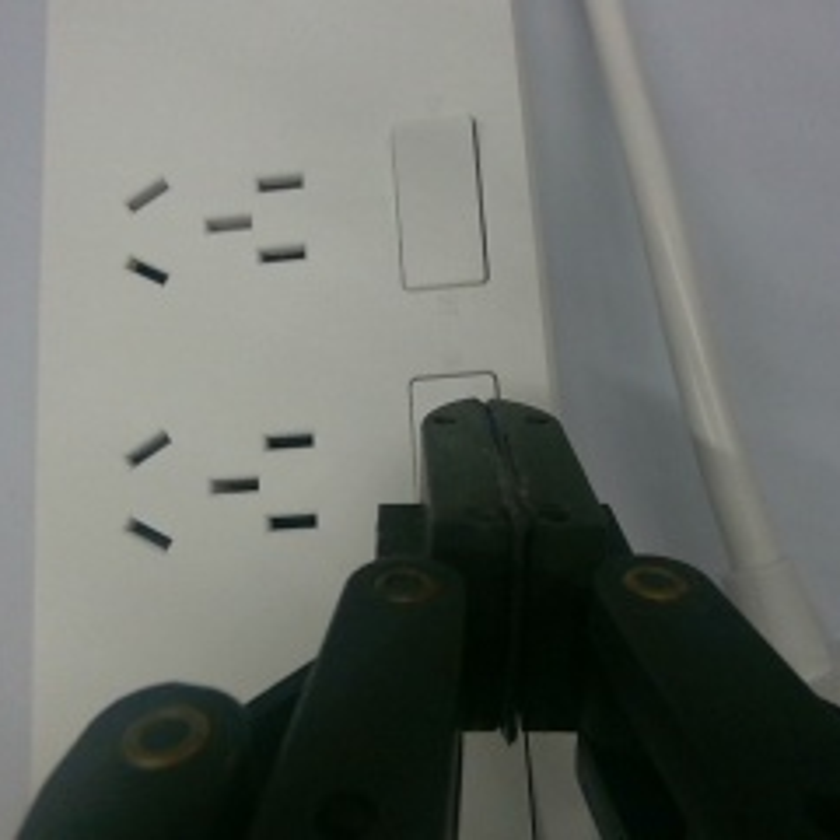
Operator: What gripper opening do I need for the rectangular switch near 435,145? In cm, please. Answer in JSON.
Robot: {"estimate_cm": 1.3}
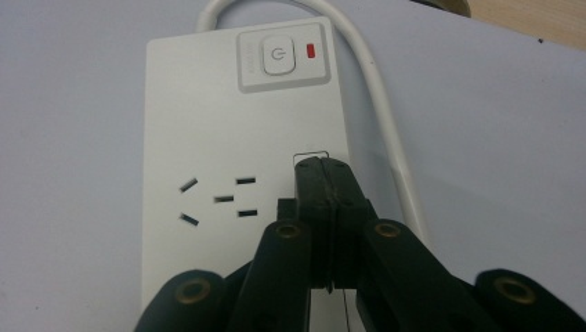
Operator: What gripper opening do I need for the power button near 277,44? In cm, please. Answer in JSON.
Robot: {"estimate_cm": 1.3}
